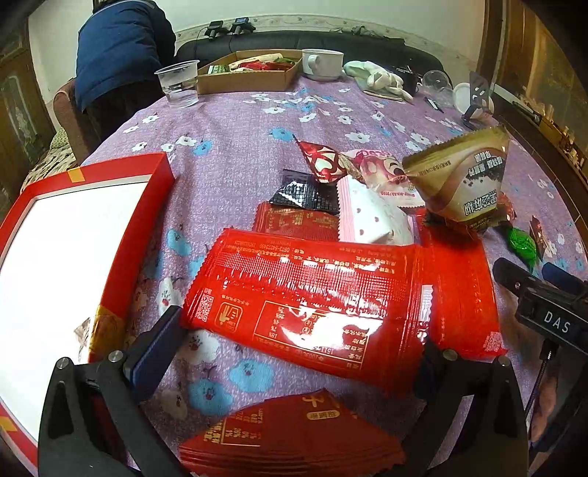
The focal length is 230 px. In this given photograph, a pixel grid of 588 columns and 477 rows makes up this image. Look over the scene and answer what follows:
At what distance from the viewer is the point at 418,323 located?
0.07 m

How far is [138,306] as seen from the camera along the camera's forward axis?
0.356 feet

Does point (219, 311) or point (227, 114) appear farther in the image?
point (227, 114)

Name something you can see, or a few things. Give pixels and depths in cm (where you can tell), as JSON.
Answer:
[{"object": "purple flowered tablecloth", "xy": [235, 121], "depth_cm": 23.5}, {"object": "gold-brown packet", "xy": [459, 180], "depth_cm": 8.6}, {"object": "large red snack packet", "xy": [342, 308], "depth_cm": 8.6}, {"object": "red-rimmed box", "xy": [74, 257]}]

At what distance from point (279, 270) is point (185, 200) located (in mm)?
101

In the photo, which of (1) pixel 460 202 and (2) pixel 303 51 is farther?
(2) pixel 303 51

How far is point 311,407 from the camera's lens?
72mm

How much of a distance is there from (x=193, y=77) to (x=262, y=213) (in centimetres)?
30.5

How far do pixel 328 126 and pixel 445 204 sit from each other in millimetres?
172

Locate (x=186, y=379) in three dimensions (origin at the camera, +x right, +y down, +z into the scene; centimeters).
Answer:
(-4.7, 6.7, 8.8)

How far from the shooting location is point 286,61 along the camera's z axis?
0.37 meters

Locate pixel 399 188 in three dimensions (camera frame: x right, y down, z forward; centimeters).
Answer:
(8.5, -3.9, 14.7)

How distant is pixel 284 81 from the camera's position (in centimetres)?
29.8

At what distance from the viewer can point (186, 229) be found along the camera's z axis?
0.466 ft

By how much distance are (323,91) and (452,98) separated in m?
0.33

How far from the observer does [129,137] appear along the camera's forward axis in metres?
0.23

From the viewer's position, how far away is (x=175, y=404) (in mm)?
79

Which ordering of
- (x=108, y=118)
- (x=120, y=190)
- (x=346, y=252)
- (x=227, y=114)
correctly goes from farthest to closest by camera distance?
(x=108, y=118) → (x=227, y=114) → (x=120, y=190) → (x=346, y=252)
